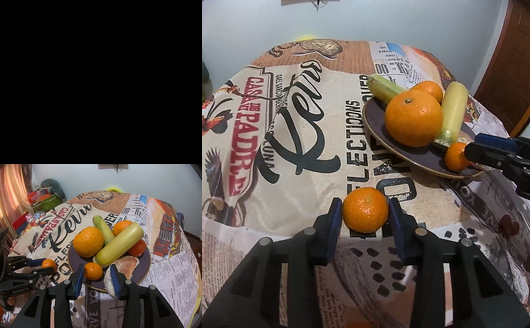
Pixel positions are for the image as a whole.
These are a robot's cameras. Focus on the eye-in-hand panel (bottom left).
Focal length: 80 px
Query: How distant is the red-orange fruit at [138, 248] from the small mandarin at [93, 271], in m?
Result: 0.105
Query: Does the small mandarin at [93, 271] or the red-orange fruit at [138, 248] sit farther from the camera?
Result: red-orange fruit
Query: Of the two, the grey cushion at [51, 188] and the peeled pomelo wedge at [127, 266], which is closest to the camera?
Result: peeled pomelo wedge
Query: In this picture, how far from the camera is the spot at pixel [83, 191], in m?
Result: 1.125
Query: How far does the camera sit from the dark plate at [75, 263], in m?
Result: 0.163
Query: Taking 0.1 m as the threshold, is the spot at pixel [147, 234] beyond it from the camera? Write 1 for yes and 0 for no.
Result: 1
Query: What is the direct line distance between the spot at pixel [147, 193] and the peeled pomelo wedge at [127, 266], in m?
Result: 1.224
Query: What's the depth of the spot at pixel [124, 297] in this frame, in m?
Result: 0.065
